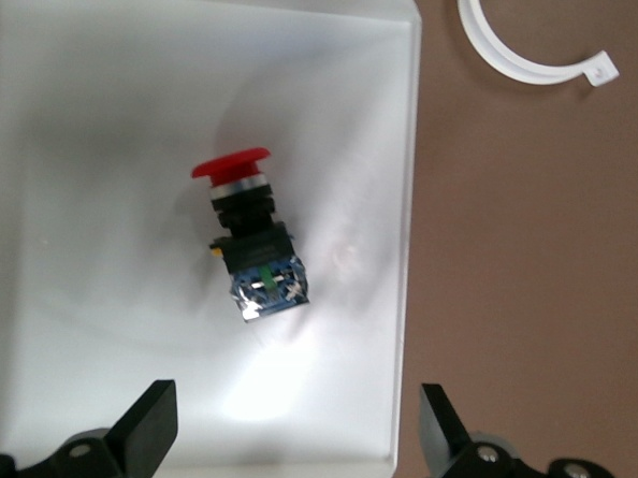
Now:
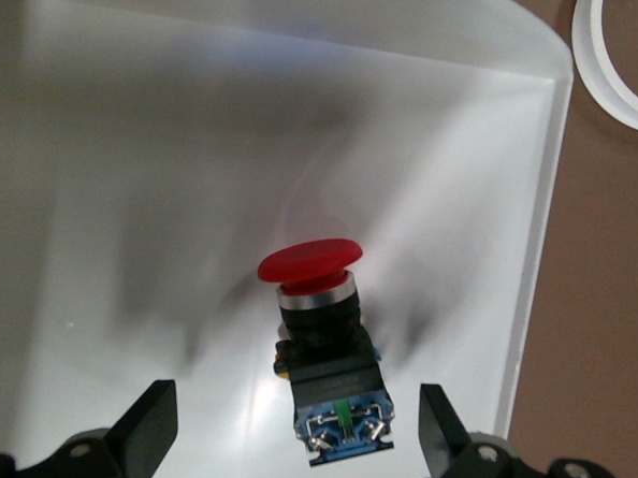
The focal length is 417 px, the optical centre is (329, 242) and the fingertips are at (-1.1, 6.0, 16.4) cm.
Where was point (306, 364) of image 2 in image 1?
[233, 239]
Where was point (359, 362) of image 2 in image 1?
[273, 234]
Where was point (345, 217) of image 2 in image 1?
[258, 139]
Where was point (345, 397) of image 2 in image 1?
[266, 263]
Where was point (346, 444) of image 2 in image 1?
[272, 302]
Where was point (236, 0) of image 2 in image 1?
out of view
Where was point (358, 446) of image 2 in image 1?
[281, 303]
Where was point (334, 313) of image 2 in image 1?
[250, 196]
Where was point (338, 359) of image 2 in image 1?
[257, 233]
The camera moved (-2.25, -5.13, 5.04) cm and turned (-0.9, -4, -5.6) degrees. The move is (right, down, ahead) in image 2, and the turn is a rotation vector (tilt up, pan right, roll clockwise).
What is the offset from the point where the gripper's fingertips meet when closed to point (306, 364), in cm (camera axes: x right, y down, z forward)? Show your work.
Match in image 1: (233, 239)
Lens distortion: small
With the camera's turn undone = (233, 239) rotated by (0.9, 4, 5.6) degrees = (264, 225)
Parallax in y = 225 - 364 = -139 px
Pixels from centre = 225 - 242 = -17 px
Depth = (focal length × move down - pixels from centre × move ahead) / parallax = (417 × (-5.13) - (-17) × 5.04) / (-139) = (-2139.21 - (-85.68)) / (-139) = -2053.53 / (-139) = 14.8 cm
Right of the camera = (x - centre x) × depth / focal length = (306 - 329) × 14.8 / 417 = -0.8 cm
Down from the camera = (y - centre y) × depth / focal length = (364 - 242) × 14.8 / 417 = 4.3 cm
Offset = (right, down, depth) - fingertips = (-0.8, 4.3, 14.8) - (-1.1, 6.0, 16.4) = (0.3, -1.7, -1.6) cm
Between the fingers? no
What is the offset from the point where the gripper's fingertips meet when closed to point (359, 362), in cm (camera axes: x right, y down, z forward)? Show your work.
Match in image 1: (273, 234)
Lens distortion: small
With the camera's turn undone = (273, 234) rotated by (0.9, 4, 5.6) degrees = (304, 224)
Parallax in y = 224 - 362 = -138 px
Pixels from centre = 224 - 242 = -18 px
Depth = (focal length × move down - pixels from centre × move ahead) / parallax = (417 × (-5.13) - (-18) × 5.04) / (-138) = (-2139.21 - (-90.72)) / (-138) = -2048.49 / (-138) = 14.8 cm
Right of the camera = (x - centre x) × depth / focal length = (359 - 329) × 14.8 / 417 = 1.1 cm
Down from the camera = (y - centre y) × depth / focal length = (362 - 242) × 14.8 / 417 = 4.3 cm
Offset = (right, down, depth) - fingertips = (1.1, 4.3, 14.8) - (-1.1, 6.0, 16.4) = (2.2, -1.7, -1.6) cm
Between the fingers? maybe
